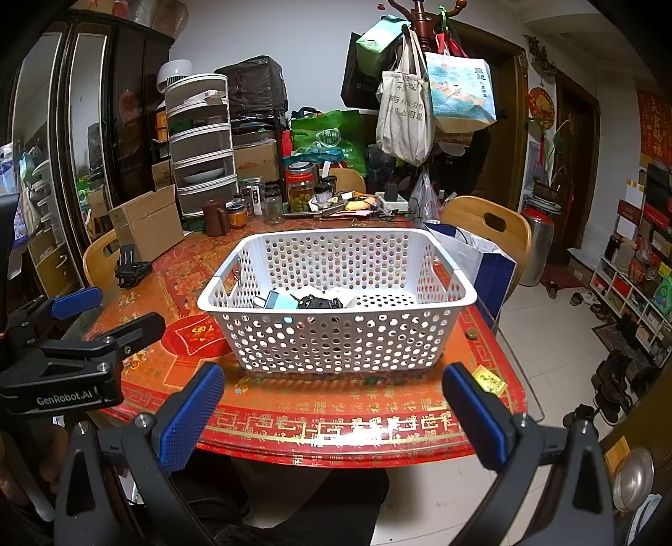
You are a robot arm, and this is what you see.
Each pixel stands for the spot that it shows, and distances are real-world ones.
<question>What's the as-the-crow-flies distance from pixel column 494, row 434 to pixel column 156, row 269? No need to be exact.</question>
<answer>approx. 32 inches</answer>
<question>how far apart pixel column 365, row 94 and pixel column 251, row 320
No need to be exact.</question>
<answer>approx. 46 inches</answer>
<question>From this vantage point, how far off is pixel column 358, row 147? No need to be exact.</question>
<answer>approx. 51 inches</answer>
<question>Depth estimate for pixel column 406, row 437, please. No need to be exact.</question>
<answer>approx. 10 inches</answer>
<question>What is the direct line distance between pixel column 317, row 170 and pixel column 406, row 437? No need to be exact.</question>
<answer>approx. 37 inches</answer>
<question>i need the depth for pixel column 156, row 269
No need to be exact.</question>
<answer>approx. 25 inches</answer>
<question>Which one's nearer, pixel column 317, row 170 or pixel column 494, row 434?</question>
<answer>pixel column 494, row 434</answer>
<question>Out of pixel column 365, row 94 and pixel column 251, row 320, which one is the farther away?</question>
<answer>pixel column 365, row 94</answer>
